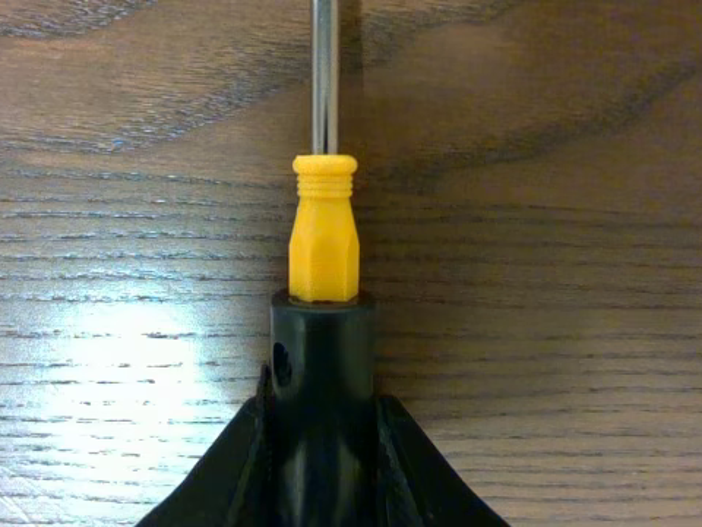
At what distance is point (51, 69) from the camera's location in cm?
7.7

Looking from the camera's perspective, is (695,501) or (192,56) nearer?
(192,56)

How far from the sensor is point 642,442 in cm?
10.1

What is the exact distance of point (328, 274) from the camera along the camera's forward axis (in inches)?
3.11

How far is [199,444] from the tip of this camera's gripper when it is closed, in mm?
24

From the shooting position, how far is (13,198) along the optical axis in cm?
8.2

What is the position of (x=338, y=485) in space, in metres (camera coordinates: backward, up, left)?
(-0.079, -0.037, 0.002)

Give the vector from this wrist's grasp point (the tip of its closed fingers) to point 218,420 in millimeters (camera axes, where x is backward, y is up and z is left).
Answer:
(0, 3, 20)

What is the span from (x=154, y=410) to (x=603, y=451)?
92 millimetres

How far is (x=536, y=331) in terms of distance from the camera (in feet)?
0.31

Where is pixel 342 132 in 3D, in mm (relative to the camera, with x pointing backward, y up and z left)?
(-83, 23, 2)

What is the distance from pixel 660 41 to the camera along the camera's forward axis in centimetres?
8.3

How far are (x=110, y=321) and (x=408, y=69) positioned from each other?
72mm

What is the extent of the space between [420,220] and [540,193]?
0.02m

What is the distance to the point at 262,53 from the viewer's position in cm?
7.9

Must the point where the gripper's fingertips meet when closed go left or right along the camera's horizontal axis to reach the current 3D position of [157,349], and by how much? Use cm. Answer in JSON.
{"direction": "left", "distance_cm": 3.1}

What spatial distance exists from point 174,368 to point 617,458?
92mm

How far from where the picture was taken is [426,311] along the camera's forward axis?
0.09 meters

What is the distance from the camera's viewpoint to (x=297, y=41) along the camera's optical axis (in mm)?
79

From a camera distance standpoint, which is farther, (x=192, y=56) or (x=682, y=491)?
(x=682, y=491)

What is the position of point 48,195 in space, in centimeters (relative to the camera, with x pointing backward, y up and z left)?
(-8.2, 1.2, 5.5)

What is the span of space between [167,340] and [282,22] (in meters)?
0.06

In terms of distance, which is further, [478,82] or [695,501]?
[695,501]
